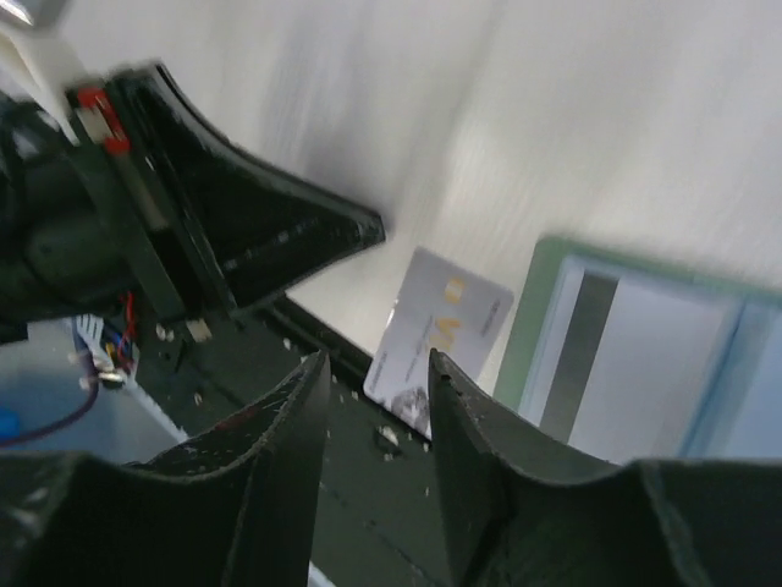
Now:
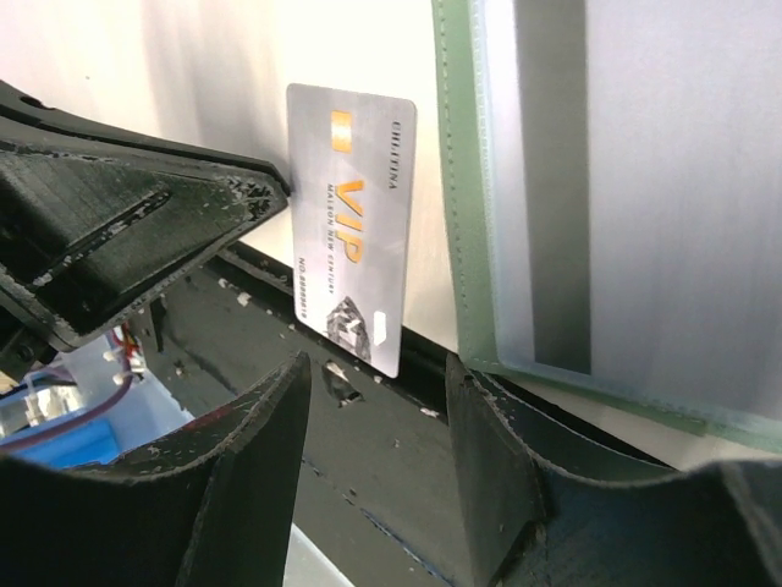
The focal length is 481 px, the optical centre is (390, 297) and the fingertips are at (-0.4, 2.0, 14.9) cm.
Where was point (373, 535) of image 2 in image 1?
[381, 554]
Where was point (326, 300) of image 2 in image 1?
[399, 385]
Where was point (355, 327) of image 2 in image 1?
[419, 407]
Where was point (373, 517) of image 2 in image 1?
[387, 542]
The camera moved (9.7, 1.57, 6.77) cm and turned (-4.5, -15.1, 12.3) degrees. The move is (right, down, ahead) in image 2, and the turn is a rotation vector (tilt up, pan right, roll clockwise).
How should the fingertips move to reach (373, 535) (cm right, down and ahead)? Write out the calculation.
Same point in image 1: (381, 554)
Lens distortion: small
Corrected for the turn = (381, 554) rotated by (4.5, 15.1, -12.3) degrees = (559, 500)
Parallax in x = 559 - 373 = 186 px
Pixels from centre = 559 - 390 = 169 px
Depth = (focal length * move right - pixels from centre * move ahead) / parallax = (481 * 9.7 - 169 * 6.77) / 186 = (4665.7 - 1144.13) / 186 = 3521.57 / 186 = 18.9 cm
Right of the camera = (x - centre x) * depth / focal length = (373 - 390) * 18.9 / 481 = -0.7 cm
Down from the camera = (y - centre y) * depth / focal length = (535 - 297) * 18.9 / 481 = 9.4 cm
From the fingertips = (right, down, depth) - fingertips = (-0.7, 9.4, 18.9) - (-0.4, 2.0, 14.9) = (-0.3, 7.4, 4.0) cm
Between the fingers? no
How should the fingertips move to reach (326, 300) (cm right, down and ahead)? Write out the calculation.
Same point in image 1: (399, 385)
Lens distortion: small
Corrected for the turn = (399, 385) rotated by (4.5, 15.1, -12.3) degrees = (543, 332)
Parallax in x = 543 - 326 = 217 px
Pixels from centre = 543 - 390 = 153 px
Depth = (focal length * move right - pixels from centre * move ahead) / parallax = (481 * 9.7 - 153 * 6.77) / 217 = (4665.7 - 1035.81) / 217 = 3629.89 / 217 = 16.7 cm
Right of the camera = (x - centre x) * depth / focal length = (326 - 390) * 16.7 / 481 = -2.2 cm
Down from the camera = (y - centre y) * depth / focal length = (300 - 297) * 16.7 / 481 = 0.1 cm
From the fingertips = (right, down, depth) - fingertips = (-2.2, 0.1, 16.7) - (-0.4, 2.0, 14.9) = (-1.8, -1.9, 1.8) cm
Between the fingers? no
